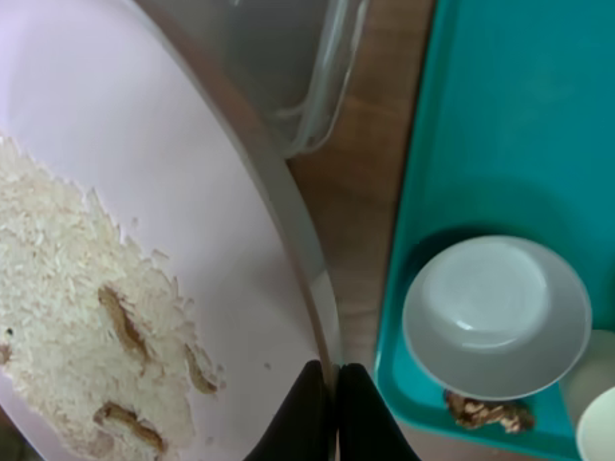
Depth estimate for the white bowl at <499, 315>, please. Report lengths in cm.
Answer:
About 33.2 centimeters from the camera.
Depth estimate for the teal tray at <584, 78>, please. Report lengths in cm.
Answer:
About 28.6 centimeters from the camera.
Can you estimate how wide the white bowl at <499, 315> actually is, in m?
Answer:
0.120 meters wide.
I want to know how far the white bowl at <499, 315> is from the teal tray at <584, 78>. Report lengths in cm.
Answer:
I'd say 17.7 centimeters.
